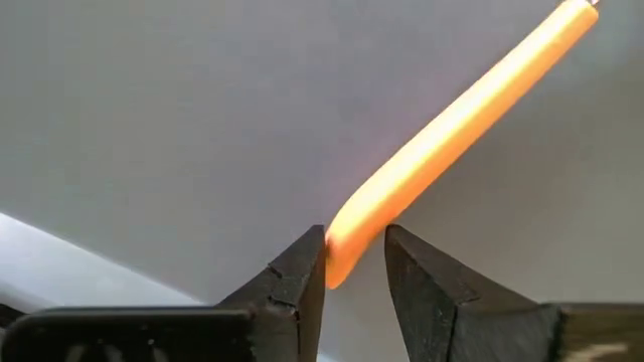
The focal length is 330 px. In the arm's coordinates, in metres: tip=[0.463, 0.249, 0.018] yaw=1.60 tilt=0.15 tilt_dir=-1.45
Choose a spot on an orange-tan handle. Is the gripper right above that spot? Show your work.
Orange-tan handle: at (430, 152)
Spot straight below the gripper: (359, 236)
Offset right in the picture: about 0.021 m
Offset up in the picture: about 0.027 m
Picture right, in the arm's axes = (cos(yaw), sin(yaw)) = (cos(1.60), sin(1.60)) = (-0.029, 1.000)
Picture up, in the arm's axes = (-sin(yaw), cos(yaw)) = (-1.000, -0.029)
Move = offset right * picture right + offset up * picture up = 0.021 * (-0.029, 1.000) + 0.027 * (-1.000, -0.029) = (-0.028, 0.020) m
New position = tip + move = (0.463, 0.249) + (-0.028, 0.020) = (0.435, 0.269) m
Length of the move = sqrt((-0.028)^2 + 0.020^2) = 0.034 m
Lined up (within 0.02 m)? 0.034 >= 0.02, so no
